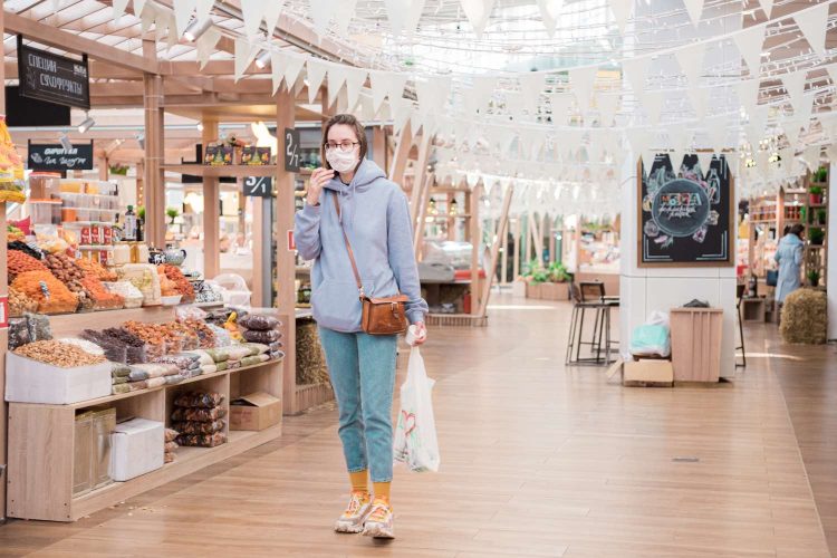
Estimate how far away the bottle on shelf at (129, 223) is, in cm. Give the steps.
Opposite edges: (131, 205), (129, 240)
Actual size ≈ 21.4 cm
Size in pixels = sqrt((131 - 129)^2 + (240 - 205)^2) = 35 px
Focal length ≈ 1120 px
Depth = focal length * actual size / size in pixels = 1120 * 21.4 / 35 = 684.8 cm
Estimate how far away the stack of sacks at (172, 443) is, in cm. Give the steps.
Opposite edges: (170, 428), (170, 462)
Actual size ≈ 17.5 cm
Size in pixels = 462 - 428 = 34 px
Depth = focal length * actual size / size in pixels = 1120 * 17.5 / 34 = 576.5 cm
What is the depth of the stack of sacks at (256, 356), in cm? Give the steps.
Opposite edges: (241, 358), (269, 358)
Actual size ≈ 16.8 cm
Size in pixels = 269 - 241 = 28 px
Depth = focal length * actual size / size in pixels = 1120 * 16.8 / 28 = 672.0 cm
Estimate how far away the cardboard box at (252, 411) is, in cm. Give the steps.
Opposite edges: (229, 411), (282, 411)
Actual size ≈ 31.8 cm
Size in pixels = 282 - 229 = 53 px
Depth = focal length * actual size / size in pixels = 1120 * 31.8 / 53 = 672.0 cm
